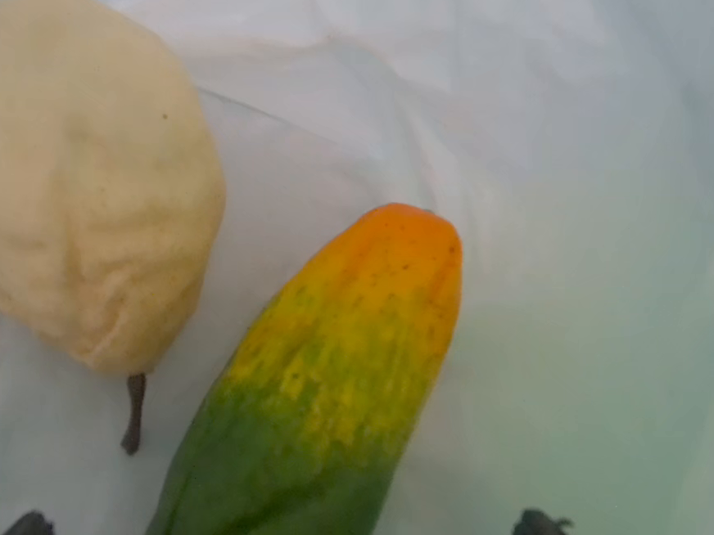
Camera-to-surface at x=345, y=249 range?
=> Roughly 12.9 cm.
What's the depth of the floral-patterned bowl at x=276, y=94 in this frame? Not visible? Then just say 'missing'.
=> missing
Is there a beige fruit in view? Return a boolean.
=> true
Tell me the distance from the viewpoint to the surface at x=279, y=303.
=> 12.1 cm, roughly.
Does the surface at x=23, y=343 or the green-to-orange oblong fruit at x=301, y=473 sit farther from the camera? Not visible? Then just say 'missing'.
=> My answer is the surface at x=23, y=343.
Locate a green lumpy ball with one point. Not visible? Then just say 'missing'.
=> missing
